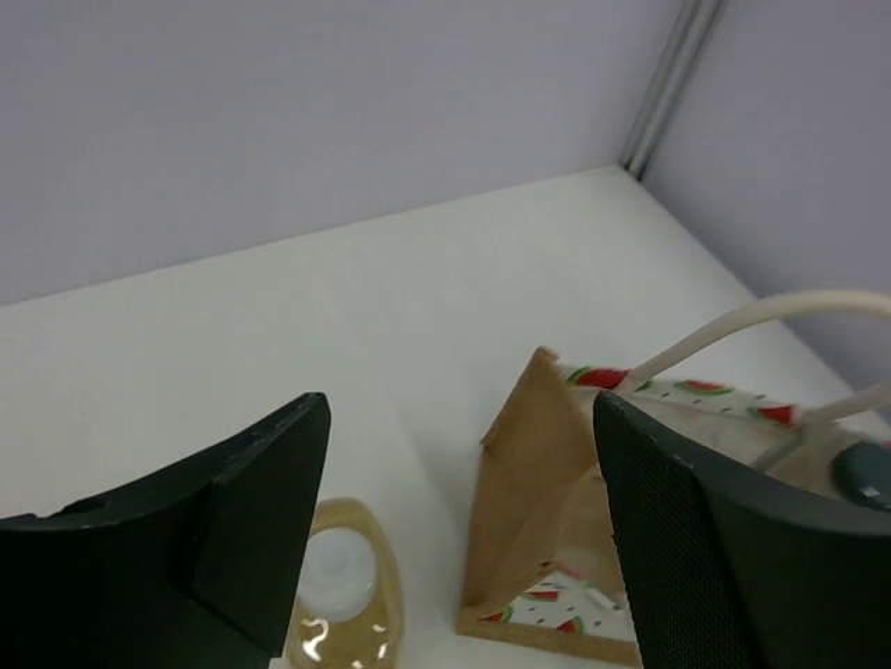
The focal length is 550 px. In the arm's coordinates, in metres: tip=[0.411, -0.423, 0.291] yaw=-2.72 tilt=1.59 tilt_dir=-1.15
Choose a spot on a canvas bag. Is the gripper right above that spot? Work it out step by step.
Canvas bag: pixel (511, 570)
Where the gripper would land: (403, 635)
Error right in the picture ≈ 0.057 m
Error up in the picture ≈ 0.019 m
Picture right, in the arm's axes = (cos(yaw), sin(yaw)) = (cos(-2.72), sin(-2.72)) = (-0.912, -0.409)
Picture up, in the arm's axes = (-sin(yaw), cos(yaw)) = (0.409, -0.912)
Move = error right · picture right + error up · picture up = 0.057 · (-0.912, -0.409) + 0.019 · (0.409, -0.912) = (-0.044, -0.041) m
New position = tip + move = (0.411, -0.423) + (-0.044, -0.041) = (0.367, -0.464) m
Distance to move = √((-0.044)² + (-0.041)²) = 0.060 m
Lined up (within 0.02 m)? 0.060 ≥ 0.02, so no
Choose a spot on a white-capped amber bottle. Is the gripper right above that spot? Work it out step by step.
White-capped amber bottle: pixel (348, 620)
Where the gripper would land: (403, 635)
Error right in the picture ≈ -0.027 m
Error up in the picture ≈ -0.029 m, ignoring height (the point only appears above the landing spot because of the viewpoint)
Picture right, in the arm's axes = (cos(yaw), sin(yaw)) = (cos(-2.72), sin(-2.72)) = (-0.912, -0.409)
Picture up, in the arm's axes = (-sin(yaw), cos(yaw)) = (0.409, -0.912)
Move = error right · picture right + error up · picture up = -0.027 · (-0.912, -0.409) + (-0.029) · (0.409, -0.912) = (0.013, 0.037) m
New position = tip + move = (0.411, -0.423) + (0.013, 0.037) = (0.424, -0.386) m
Distance to move = √(0.013² + 0.037²) = 0.039 m
Lined up (within 0.02 m)? 0.039 ≥ 0.02, so no
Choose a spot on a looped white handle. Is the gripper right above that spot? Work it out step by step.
Looped white handle: pixel (787, 305)
Where the gripper would land: (403, 635)
Error right in the picture ≈ 0.140 m
Error up in the picture ≈ 0.072 m
Picture right, in the arm's axes = (cos(yaw), sin(yaw)) = (cos(-2.72), sin(-2.72)) = (-0.912, -0.409)
Picture up, in the arm's axes = (-sin(yaw), cos(yaw)) = (0.409, -0.912)
Move = error right · picture right + error up · picture up = 0.140 · (-0.912, -0.409) + 0.072 · (0.409, -0.912) = (-0.098, -0.123) m
New position = tip + move = (0.411, -0.423) + (-0.098, -0.123) = (0.313, -0.546) m
Distance to move = √((-0.098)² + (-0.123)²) = 0.157 m
Lined up (within 0.02 m)? 0.157 ≥ 0.02, so no
